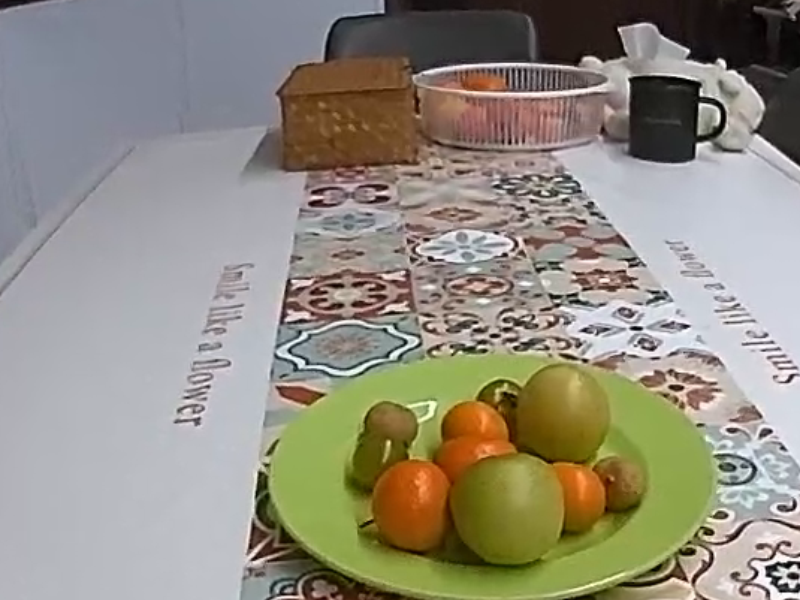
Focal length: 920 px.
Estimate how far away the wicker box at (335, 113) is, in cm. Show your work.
True size ≈ 15.2 cm
Opposite edges: (281, 116), (414, 109)
Size in the image = √((414 − 281)² + (116 − 109)²) = 133 px
Distance from the camera = focal length × true size ÷ size in the image = 920 × 15.2 ÷ 133 = 105.1 cm
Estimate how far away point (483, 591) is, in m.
0.364
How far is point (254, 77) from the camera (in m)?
1.968
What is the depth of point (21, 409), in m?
0.556
